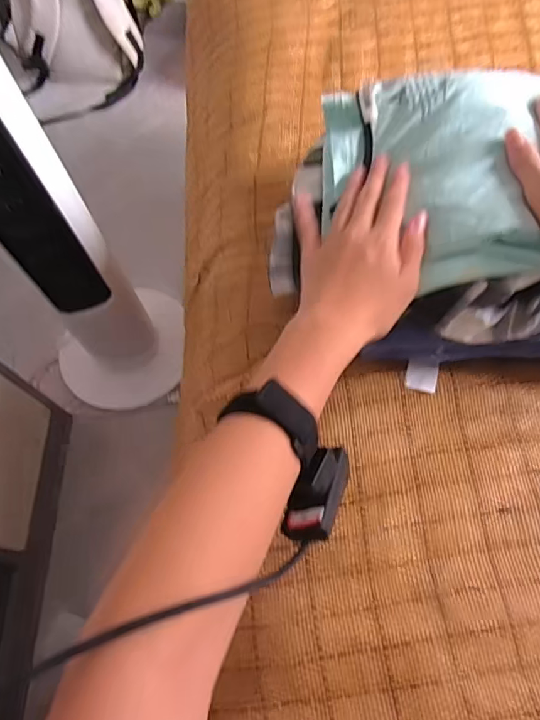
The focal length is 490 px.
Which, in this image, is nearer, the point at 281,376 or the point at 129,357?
the point at 281,376

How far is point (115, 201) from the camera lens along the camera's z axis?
4.558ft

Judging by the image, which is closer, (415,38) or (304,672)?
(304,672)

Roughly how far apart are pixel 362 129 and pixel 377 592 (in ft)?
1.367

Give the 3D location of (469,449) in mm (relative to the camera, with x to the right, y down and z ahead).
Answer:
(196, 88, 457)

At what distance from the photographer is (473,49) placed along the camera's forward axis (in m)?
0.679

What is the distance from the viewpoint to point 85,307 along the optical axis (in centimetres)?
87.3

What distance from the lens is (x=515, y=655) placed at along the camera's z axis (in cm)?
38.2

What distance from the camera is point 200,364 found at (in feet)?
1.911

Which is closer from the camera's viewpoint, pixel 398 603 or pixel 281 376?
pixel 281 376

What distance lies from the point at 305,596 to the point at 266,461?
0.202m

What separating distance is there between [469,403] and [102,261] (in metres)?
0.621

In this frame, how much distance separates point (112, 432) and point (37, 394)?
0.746ft

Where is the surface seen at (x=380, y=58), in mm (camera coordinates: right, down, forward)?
(158, -420, 682)

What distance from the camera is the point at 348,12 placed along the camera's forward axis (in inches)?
28.51

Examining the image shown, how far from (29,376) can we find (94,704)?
3.379 ft

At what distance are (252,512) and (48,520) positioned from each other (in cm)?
83.9

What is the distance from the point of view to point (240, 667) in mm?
407

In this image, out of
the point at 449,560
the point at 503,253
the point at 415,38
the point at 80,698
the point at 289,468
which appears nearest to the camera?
the point at 80,698

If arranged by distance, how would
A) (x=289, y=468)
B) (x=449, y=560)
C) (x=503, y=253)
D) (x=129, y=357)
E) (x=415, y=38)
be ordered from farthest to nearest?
1. (x=129, y=357)
2. (x=415, y=38)
3. (x=449, y=560)
4. (x=503, y=253)
5. (x=289, y=468)

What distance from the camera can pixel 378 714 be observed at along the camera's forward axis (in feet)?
1.234

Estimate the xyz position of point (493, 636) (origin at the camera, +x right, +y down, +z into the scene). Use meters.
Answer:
(0.190, 0.233, 0.389)

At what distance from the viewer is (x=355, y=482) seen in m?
0.458
